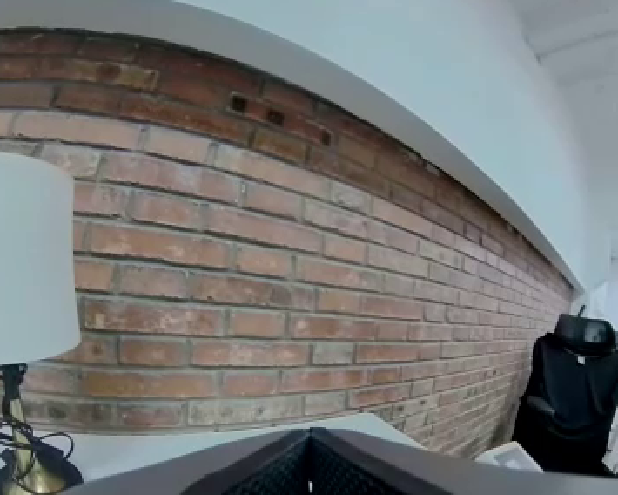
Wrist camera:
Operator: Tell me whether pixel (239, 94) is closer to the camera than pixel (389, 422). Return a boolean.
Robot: true
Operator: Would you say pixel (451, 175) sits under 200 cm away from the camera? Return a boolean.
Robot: true
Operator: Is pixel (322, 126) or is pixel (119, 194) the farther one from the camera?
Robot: Pixel (322, 126), by depth.
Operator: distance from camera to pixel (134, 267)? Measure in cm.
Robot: 37.1 cm, roughly.
